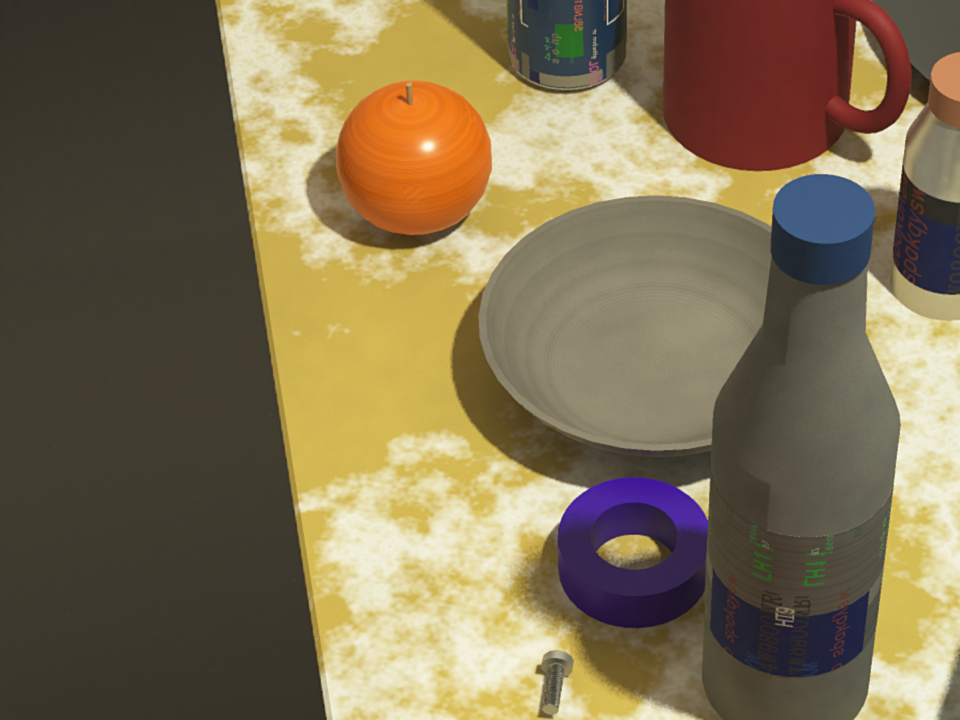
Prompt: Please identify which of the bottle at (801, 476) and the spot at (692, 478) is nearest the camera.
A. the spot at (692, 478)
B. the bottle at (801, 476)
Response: B

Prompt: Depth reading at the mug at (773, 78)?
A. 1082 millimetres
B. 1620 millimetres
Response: A

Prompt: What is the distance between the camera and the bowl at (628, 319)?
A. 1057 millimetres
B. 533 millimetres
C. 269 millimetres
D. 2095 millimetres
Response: A

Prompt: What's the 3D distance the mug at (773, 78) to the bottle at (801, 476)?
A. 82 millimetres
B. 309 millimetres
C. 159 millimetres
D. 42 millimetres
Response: B

